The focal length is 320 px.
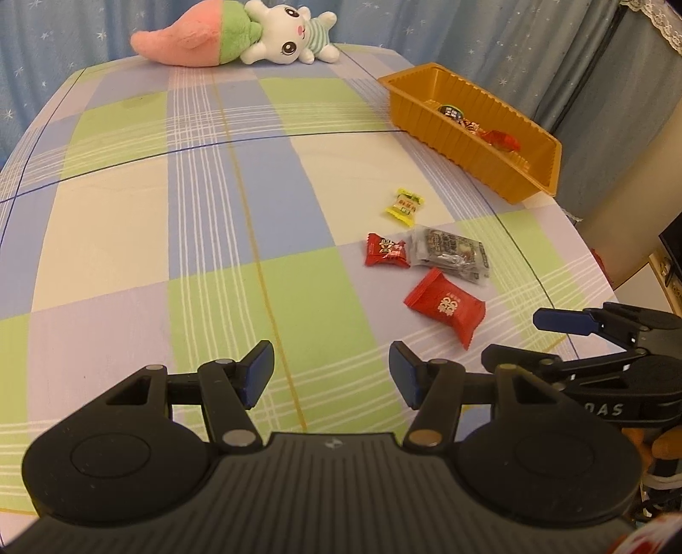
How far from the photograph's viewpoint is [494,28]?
663 mm

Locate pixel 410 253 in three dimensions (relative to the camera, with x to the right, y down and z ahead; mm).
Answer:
(70, -15, 284)

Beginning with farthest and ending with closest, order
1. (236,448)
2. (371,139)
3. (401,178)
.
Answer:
(371,139)
(401,178)
(236,448)

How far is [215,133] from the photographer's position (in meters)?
0.344

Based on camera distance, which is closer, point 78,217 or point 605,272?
point 78,217

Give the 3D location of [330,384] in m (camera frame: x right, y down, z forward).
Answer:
(-0.002, 0.081, 0.215)

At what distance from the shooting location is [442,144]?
38.5 centimetres

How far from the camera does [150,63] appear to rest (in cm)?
44.8

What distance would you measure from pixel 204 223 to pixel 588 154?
136.6 centimetres

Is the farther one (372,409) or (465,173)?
(465,173)

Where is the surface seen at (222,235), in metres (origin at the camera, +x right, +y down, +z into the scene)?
(-0.097, -0.031, 0.268)

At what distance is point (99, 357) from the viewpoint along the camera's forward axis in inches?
7.36

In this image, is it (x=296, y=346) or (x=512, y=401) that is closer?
(x=512, y=401)

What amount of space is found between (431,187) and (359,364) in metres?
0.235

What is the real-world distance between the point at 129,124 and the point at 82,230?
0.612 ft

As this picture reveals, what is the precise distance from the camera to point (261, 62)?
0.486 m

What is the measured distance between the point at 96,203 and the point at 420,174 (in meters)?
0.373

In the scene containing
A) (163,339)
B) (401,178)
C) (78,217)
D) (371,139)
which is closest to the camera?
(163,339)

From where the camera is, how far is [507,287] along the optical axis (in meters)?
0.296

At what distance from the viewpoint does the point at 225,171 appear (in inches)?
12.28

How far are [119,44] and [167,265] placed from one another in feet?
2.169

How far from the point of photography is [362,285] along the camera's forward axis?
266mm

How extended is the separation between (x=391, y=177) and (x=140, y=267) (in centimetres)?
28.0
